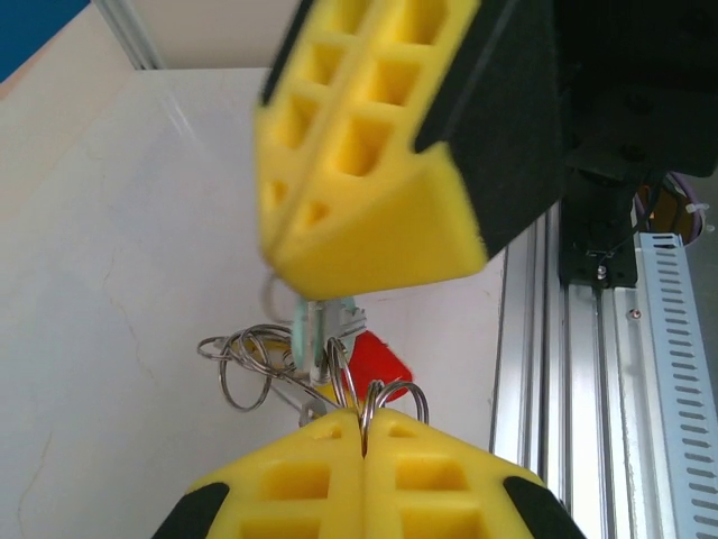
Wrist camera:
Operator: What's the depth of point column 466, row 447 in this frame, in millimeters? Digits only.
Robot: 73
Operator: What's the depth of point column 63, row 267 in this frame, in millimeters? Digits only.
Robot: 570
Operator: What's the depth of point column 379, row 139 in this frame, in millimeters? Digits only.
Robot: 78
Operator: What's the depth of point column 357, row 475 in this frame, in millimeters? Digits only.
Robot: 66
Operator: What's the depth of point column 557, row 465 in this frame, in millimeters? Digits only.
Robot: 357
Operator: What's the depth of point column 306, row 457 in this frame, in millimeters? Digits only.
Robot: 72
